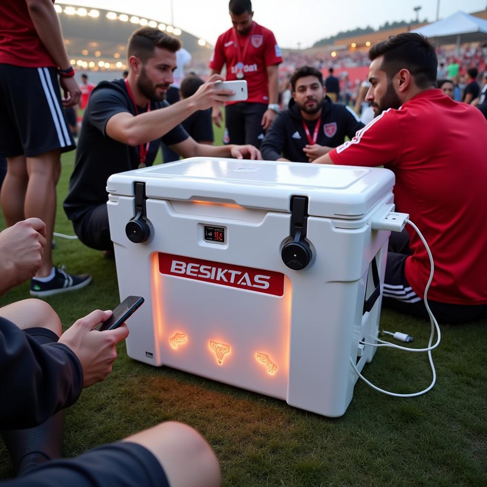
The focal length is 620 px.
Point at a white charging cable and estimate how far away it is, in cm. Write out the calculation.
Pixel: (430, 316)
Endpoints: (401, 396), (417, 228)
Size in pixels = √((417 − 401)² + (396 − 228)²) = 169 px
Physical size ≈ 43.0 cm
Depth = focal length × physical size ÷ size in pixels = 620 × 43.0 ÷ 169 = 157.8 cm
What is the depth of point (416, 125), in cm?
173.2
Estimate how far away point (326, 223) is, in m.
1.338
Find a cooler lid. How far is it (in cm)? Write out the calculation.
Pixel: (262, 184)
Endpoints: (108, 179), (391, 190)
Size in pixels = √((391 − 108)² + (190 − 179)²) = 283 px
Physical size ≈ 66.8 cm
Depth = focal length × physical size ÷ size in pixels = 620 × 66.8 ÷ 283 = 146.3 cm
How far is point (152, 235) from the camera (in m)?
1.550
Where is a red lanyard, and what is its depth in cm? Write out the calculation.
Pixel: (141, 146)
Endpoints: (127, 79), (144, 166)
Size in pixels = √((144 − 127)² + (166 − 79)²) = 89 px
Physical size ≈ 32.3 cm
Depth = focal length × physical size ÷ size in pixels = 620 × 32.3 ÷ 89 = 225.0 cm
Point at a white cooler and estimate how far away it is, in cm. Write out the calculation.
Pixel: (250, 276)
Endpoints: (108, 216), (377, 317)
Size in pixels = √((377 − 108)² + (317 − 216)²) = 287 px
Physical size ≈ 68.4 cm
Depth = focal length × physical size ÷ size in pixels = 620 × 68.4 ÷ 287 = 147.8 cm
